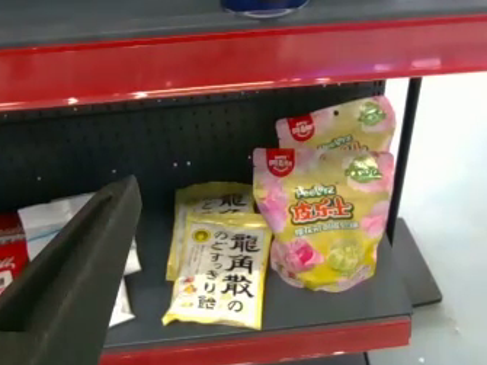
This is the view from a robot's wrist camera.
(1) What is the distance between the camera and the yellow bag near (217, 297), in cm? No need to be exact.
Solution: approx. 65 cm
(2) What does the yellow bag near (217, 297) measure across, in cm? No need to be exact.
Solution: approx. 12 cm
